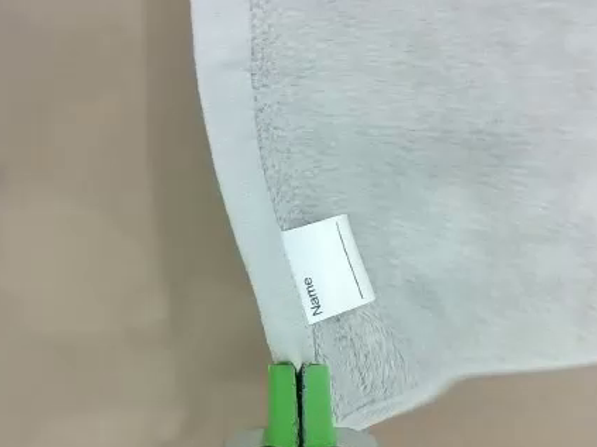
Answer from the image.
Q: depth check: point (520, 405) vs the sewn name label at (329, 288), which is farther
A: Point (520, 405) is further.
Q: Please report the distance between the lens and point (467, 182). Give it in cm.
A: Approximately 18.9 cm.
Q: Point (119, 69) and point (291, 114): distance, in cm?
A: approx 6.4 cm
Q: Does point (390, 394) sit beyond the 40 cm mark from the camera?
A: no
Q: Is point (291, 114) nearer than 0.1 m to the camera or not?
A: no
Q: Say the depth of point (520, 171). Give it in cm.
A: About 18.8 cm.
